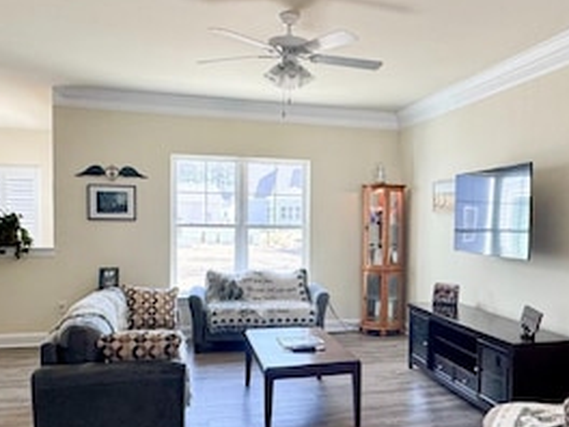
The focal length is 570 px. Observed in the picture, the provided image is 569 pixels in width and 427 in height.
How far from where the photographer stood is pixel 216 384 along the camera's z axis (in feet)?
16.7

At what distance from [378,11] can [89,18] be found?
79.0 inches

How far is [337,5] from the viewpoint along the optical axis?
3.71 meters

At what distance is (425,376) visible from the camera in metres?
5.09

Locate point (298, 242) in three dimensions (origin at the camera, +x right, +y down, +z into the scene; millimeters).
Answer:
(241, 392, 7411)

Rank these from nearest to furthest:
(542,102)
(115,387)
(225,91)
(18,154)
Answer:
(115,387) → (542,102) → (225,91) → (18,154)

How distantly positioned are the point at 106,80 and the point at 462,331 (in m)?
4.41

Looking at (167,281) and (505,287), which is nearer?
(505,287)

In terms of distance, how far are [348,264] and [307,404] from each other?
10.3 ft

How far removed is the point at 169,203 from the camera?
712 cm

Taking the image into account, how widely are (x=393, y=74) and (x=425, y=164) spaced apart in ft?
5.40

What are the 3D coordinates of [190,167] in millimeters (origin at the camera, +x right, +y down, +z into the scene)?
(-1051, -534, 7242)

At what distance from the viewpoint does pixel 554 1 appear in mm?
3361

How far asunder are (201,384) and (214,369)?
0.53m

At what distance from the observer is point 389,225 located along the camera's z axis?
22.9 feet

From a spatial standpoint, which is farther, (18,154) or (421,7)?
(18,154)

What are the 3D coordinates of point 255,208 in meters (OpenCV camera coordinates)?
(-0.29, -0.05, 7.35)

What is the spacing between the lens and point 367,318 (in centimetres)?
711

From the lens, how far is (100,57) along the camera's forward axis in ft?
17.7

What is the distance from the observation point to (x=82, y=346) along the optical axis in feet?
11.7

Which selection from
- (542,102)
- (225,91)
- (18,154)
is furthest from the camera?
(18,154)

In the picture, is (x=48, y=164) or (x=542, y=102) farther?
(x=48, y=164)

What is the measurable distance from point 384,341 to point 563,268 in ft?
9.97
